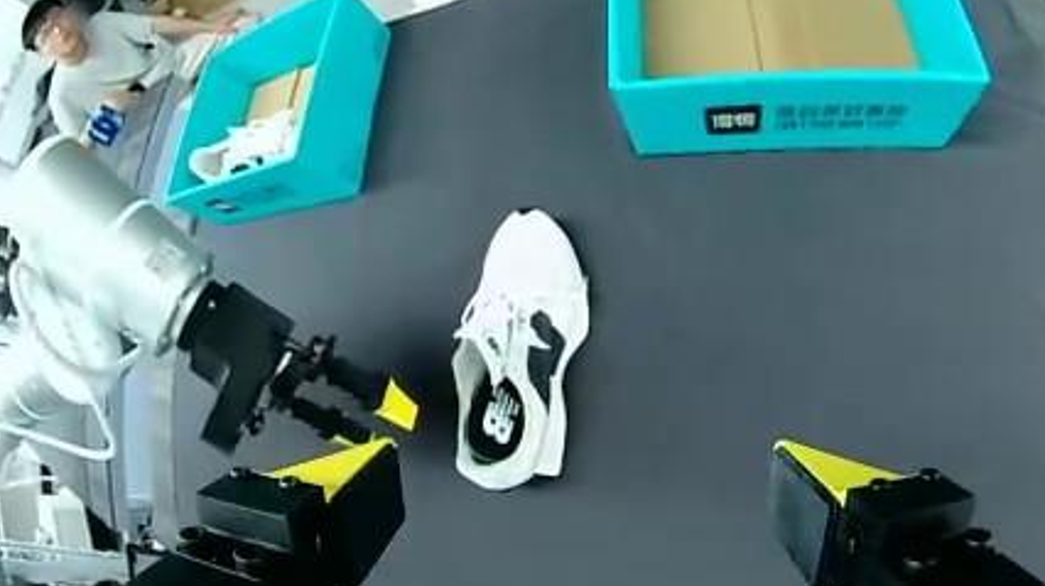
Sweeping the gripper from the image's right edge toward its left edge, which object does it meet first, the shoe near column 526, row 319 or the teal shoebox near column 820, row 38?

the teal shoebox

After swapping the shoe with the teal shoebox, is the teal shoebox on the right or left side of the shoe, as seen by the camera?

left

